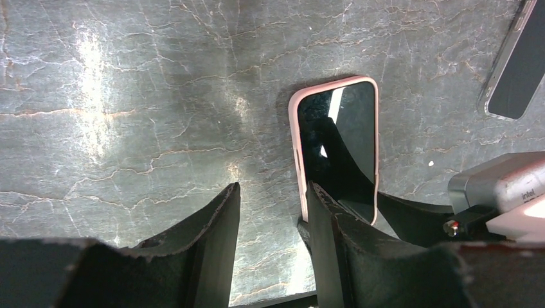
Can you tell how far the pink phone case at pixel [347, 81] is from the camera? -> 21.6 cm.
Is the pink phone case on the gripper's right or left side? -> Right.
